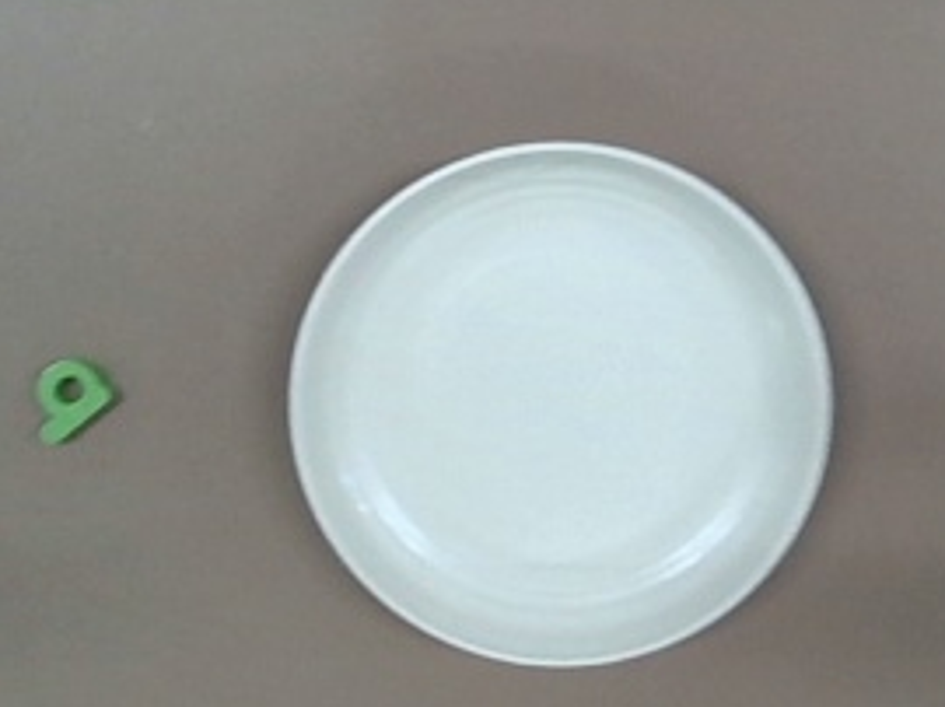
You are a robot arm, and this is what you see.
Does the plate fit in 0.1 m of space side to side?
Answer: no
